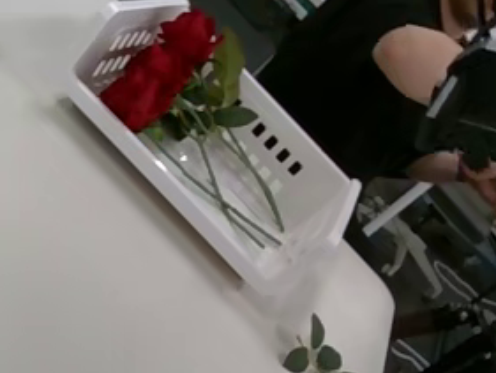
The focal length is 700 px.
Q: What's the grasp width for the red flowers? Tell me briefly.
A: I'd put it at 0.069 m.
